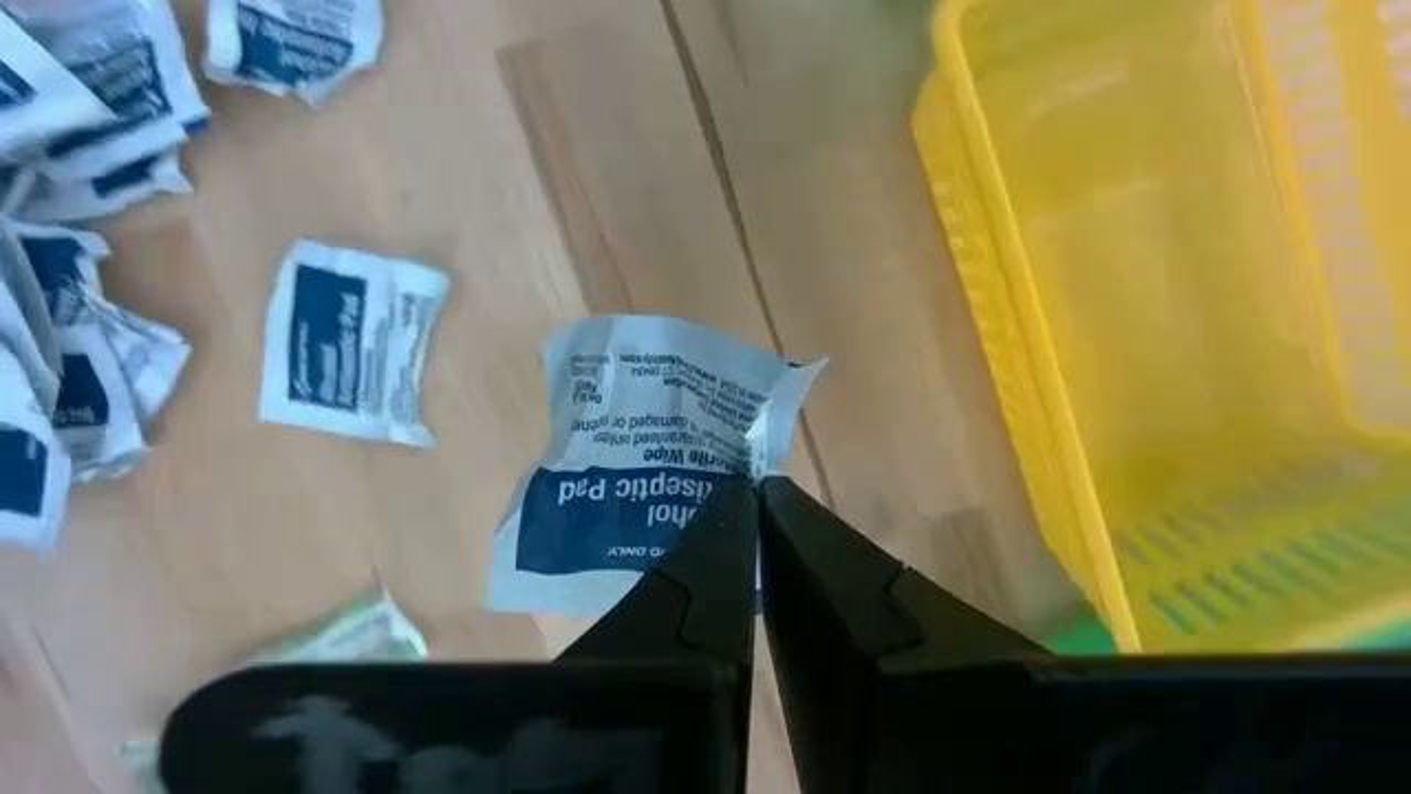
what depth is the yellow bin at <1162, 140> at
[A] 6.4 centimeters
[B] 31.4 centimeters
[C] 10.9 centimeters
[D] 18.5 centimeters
D
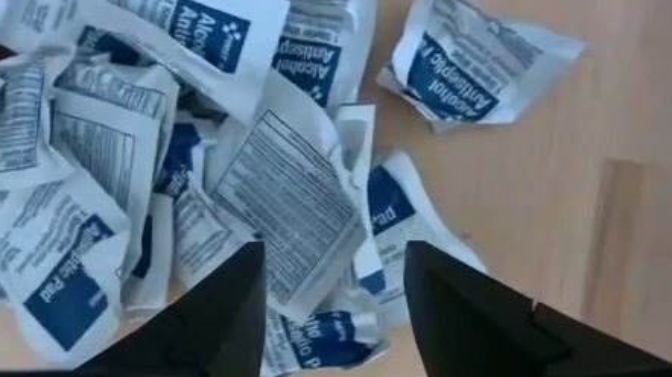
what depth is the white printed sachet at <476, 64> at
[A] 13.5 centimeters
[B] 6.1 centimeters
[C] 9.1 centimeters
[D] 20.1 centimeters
A
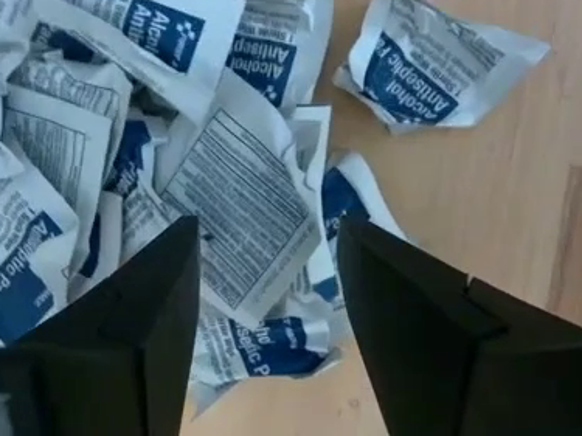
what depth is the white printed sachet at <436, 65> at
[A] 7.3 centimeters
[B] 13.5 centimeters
B
